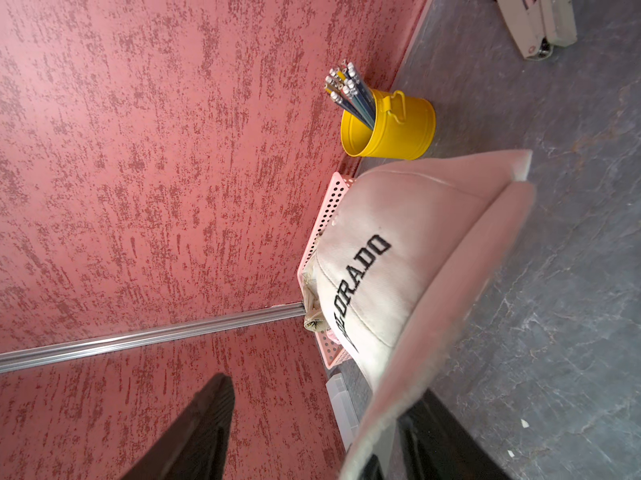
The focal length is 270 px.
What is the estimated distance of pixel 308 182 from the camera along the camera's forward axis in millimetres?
623

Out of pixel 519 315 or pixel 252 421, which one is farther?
pixel 252 421

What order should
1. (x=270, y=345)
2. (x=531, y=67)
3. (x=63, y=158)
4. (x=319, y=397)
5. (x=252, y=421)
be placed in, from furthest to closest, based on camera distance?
(x=270, y=345) → (x=319, y=397) → (x=252, y=421) → (x=63, y=158) → (x=531, y=67)

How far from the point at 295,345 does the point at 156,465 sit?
0.923 m

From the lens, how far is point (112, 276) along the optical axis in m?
0.602

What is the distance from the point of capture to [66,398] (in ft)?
2.164

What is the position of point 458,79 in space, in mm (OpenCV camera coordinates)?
(193, -211, 383)

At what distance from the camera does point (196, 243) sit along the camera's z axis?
62.6 cm

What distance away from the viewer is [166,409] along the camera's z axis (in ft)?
2.334

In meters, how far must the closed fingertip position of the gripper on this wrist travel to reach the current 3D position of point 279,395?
0.827

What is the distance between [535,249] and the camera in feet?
1.037

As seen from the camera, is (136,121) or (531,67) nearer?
(531,67)

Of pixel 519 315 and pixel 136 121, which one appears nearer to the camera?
pixel 519 315

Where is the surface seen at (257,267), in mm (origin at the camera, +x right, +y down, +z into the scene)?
(-184, 73, 777)

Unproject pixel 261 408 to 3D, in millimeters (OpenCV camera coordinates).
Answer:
(-172, 454, 781)

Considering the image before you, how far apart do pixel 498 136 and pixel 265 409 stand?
82.0 cm

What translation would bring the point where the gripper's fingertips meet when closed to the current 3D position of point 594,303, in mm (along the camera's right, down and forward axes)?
(271, 9, 180)

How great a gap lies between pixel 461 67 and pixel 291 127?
0.939 feet

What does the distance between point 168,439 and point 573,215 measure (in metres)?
0.373

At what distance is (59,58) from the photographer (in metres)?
0.323

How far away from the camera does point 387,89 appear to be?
0.522 m

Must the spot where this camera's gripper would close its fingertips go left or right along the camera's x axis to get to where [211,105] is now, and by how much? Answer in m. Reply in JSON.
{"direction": "left", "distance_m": 0.175}

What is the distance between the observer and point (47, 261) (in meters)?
0.511

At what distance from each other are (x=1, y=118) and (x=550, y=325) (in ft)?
2.367

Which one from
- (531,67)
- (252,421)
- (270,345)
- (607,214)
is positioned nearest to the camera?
(607,214)

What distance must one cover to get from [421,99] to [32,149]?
592 mm

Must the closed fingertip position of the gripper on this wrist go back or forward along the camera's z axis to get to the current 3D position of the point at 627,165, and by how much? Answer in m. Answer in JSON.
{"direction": "forward", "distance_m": 0.154}
